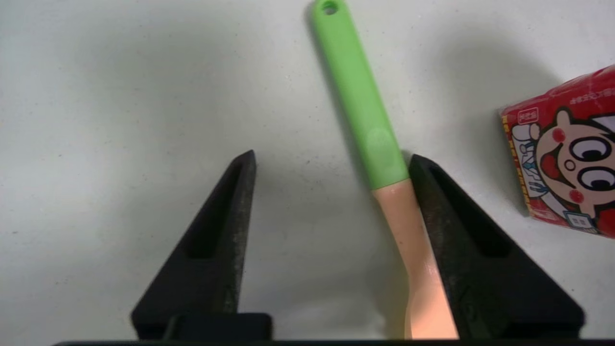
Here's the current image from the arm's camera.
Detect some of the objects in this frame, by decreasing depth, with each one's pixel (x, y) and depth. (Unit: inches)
1. green and orange spatula: [428, 315], 4.9 in
2. red box: [561, 140], 3.8 in

